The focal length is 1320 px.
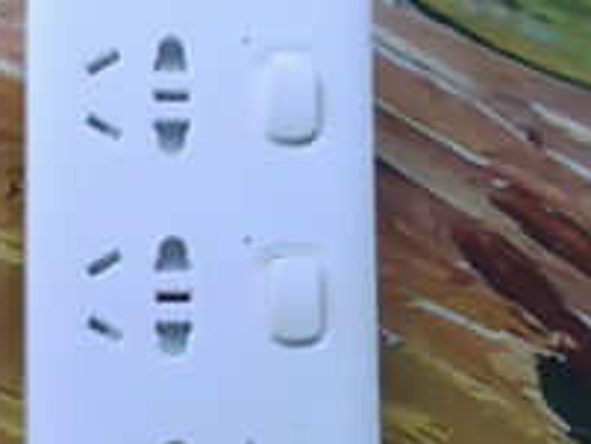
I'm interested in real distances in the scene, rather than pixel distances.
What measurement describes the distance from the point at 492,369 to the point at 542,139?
0.183 ft

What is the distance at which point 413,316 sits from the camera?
314 millimetres

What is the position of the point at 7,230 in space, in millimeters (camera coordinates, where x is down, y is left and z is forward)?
(2, 65, 294)

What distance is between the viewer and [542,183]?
0.324m

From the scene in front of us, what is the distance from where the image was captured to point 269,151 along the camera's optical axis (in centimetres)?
25.6

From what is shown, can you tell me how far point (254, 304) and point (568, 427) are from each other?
0.340 ft

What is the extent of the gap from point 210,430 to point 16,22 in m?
0.113

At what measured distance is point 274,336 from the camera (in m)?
0.250

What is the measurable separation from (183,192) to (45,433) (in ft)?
0.172

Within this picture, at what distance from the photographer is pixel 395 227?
315 millimetres

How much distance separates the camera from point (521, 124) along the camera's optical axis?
12.79 inches

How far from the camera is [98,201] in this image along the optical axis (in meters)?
0.248

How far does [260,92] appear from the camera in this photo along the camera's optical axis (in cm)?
25.8

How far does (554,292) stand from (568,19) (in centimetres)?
6.5

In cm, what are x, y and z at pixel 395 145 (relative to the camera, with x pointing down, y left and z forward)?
(-1.8, -2.3, 31.8)

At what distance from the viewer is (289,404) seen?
0.248 metres

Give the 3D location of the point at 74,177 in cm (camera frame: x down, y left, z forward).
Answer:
(-0.8, 4.1, 24.7)
